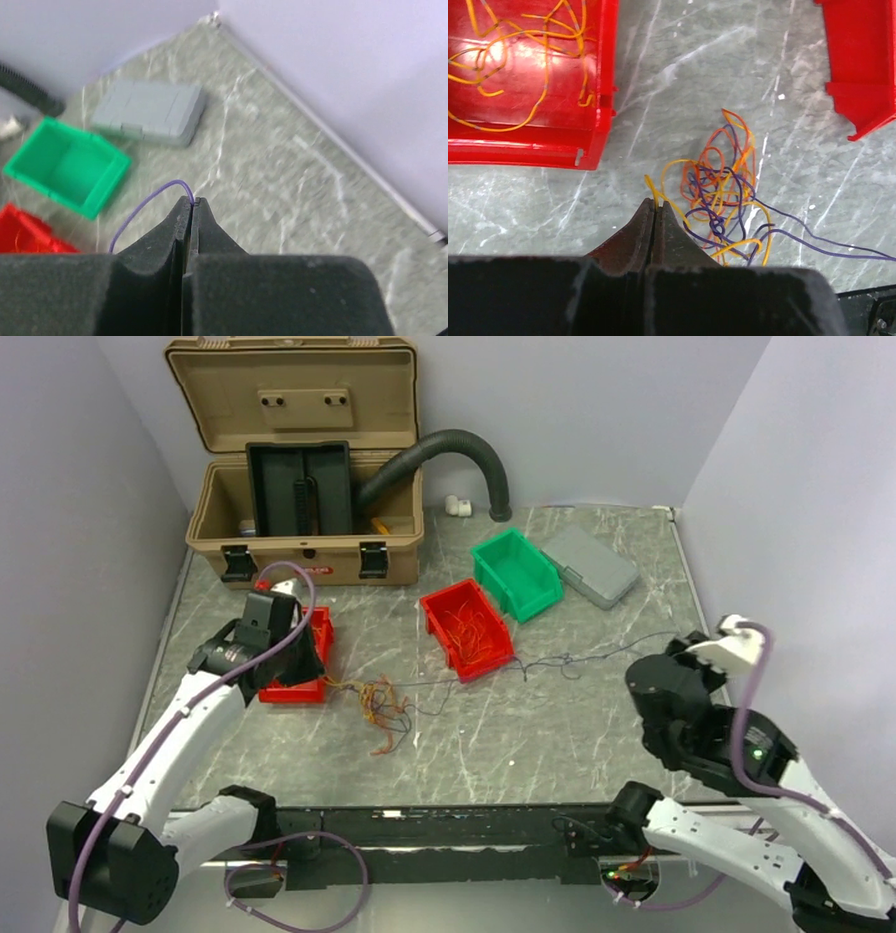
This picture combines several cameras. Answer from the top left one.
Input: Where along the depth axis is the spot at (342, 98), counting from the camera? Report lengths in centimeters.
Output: Approx. 48.1 cm.
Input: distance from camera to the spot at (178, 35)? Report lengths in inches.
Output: Approx. 27.6 in.
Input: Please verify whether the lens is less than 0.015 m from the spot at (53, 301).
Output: No.
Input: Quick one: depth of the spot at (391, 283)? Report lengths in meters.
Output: Approx. 0.386 m.
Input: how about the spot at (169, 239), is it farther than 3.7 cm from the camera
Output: Yes.
